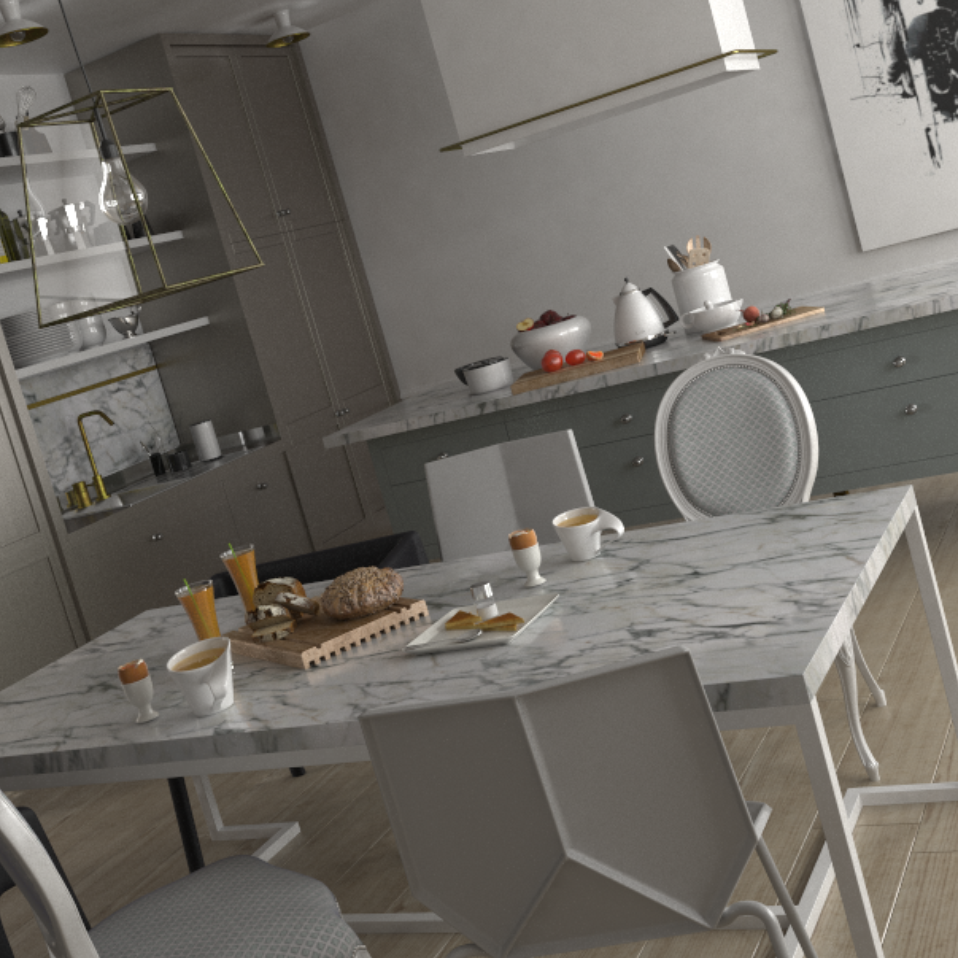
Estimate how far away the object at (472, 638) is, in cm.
232.5
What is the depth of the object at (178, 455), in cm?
579.8
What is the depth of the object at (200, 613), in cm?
254.3
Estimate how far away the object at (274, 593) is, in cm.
270.6
